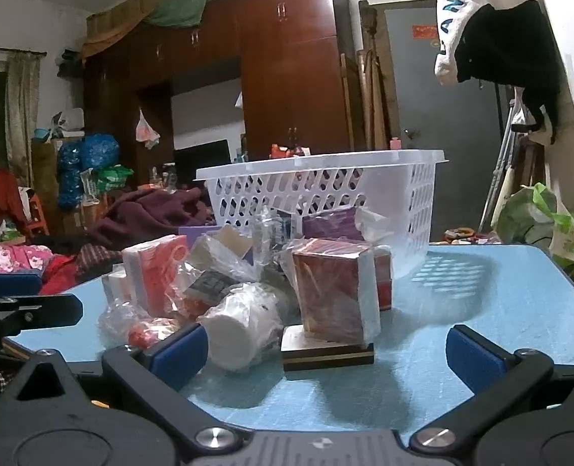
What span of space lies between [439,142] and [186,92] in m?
2.389

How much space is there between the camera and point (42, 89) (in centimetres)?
322.5

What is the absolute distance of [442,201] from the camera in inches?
102.66

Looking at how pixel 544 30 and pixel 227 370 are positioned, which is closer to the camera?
pixel 227 370

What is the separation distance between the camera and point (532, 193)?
753mm

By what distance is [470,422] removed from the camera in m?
0.057

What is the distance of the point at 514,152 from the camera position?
5.239 feet

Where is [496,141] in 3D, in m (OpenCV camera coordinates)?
(1.513, -0.680, 2.384)

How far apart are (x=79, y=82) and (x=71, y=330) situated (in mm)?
4313

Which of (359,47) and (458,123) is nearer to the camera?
(458,123)

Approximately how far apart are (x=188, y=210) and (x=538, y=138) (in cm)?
134.4

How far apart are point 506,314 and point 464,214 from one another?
8.441 ft

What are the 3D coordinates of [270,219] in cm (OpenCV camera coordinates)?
(-1.3, -1.1, 29.2)

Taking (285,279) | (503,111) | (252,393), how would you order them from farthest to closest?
(503,111)
(285,279)
(252,393)

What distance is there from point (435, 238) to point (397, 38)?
155.9cm

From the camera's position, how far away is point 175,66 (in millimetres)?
2893

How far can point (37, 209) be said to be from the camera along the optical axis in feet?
10.275

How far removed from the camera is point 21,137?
3.082 m

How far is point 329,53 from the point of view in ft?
7.848

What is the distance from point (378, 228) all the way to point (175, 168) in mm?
3405

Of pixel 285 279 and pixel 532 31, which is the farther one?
pixel 532 31

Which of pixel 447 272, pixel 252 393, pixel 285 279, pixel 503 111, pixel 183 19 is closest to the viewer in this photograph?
pixel 252 393

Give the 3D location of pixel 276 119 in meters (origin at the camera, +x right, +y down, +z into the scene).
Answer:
(-0.083, -0.817, 2.638)
